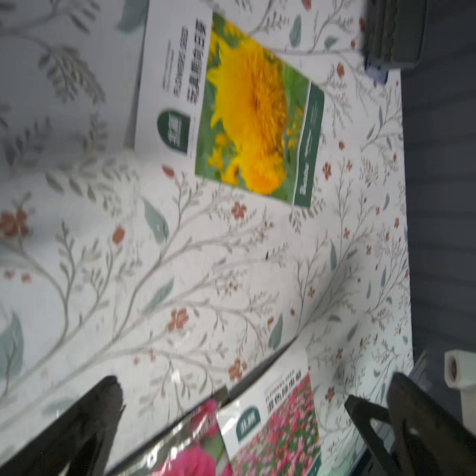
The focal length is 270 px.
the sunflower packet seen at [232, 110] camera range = 20.4 centimetres
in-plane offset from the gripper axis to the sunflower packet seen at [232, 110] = left: 1.3 centimetres, then up: 7.7 centimetres
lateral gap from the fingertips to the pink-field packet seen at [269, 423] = right: 1.9 centimetres
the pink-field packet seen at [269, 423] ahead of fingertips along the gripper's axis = 9.1 centimetres
